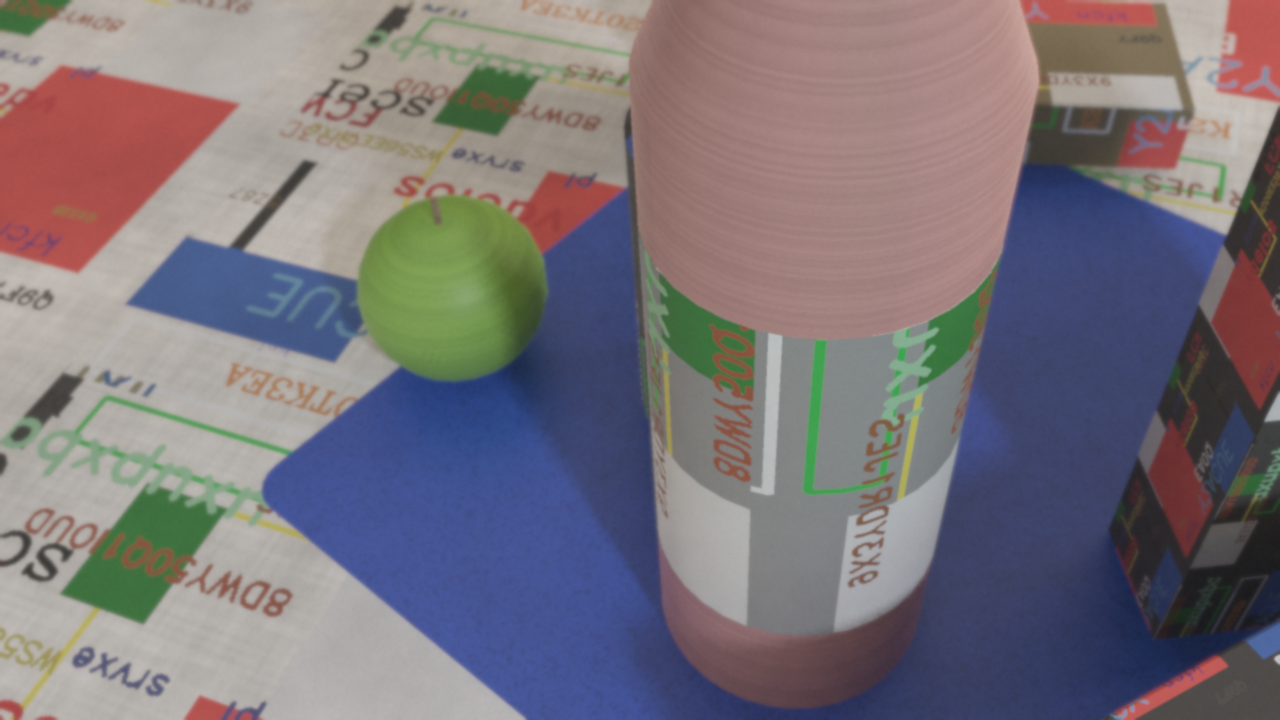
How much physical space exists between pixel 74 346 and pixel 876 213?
1.133ft

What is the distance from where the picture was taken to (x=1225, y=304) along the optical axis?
11.67 inches

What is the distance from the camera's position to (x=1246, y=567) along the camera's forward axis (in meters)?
0.332

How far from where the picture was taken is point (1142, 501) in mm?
355

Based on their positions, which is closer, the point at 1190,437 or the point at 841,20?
the point at 841,20

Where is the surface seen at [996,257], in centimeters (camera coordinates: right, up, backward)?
(7.0, 2.0, -24.8)

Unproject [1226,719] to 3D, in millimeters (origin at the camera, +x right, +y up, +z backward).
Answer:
(111, -68, -239)

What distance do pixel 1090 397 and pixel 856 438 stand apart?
0.621 ft

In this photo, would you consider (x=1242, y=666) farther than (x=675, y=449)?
No

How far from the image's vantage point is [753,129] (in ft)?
0.691

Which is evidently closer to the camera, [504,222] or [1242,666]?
[1242,666]

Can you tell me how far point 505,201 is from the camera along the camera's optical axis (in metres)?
0.499

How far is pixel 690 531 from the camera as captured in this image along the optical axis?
30.8 centimetres

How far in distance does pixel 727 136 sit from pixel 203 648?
246 mm

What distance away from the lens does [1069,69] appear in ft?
1.606

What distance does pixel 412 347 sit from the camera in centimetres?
40.3

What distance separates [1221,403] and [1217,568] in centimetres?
5.3
